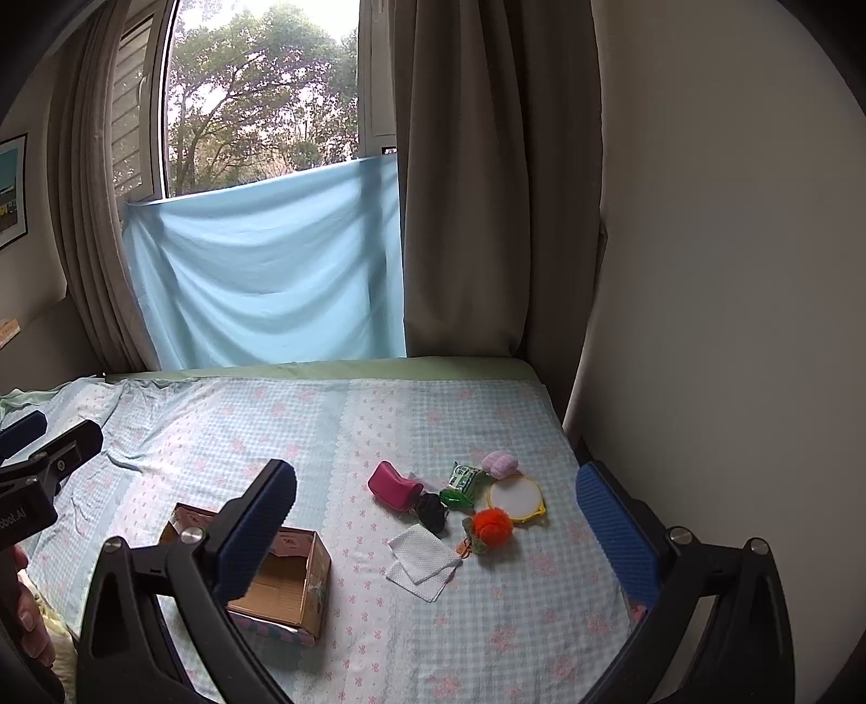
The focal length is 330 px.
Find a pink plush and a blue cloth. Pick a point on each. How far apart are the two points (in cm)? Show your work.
Pink plush: at (501, 464), depth ~ 62.2 cm
Blue cloth: at (271, 266), depth ~ 105.9 cm
Difference in the image plane ~ 91.3 cm
Depth difference = 105.9 - 62.2 = 43.7 cm
Straight-line distance = sqrt(difference in the image plane**2 + depth difference**2) = sqrt(91.3**2 + 43.7**2) = 101.2 cm
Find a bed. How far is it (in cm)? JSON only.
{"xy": [379, 423], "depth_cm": 80.1}
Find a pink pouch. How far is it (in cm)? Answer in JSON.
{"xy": [394, 485], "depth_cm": 59.5}
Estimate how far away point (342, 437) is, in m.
0.761
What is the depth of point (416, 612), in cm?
43.0
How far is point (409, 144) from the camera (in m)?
0.700
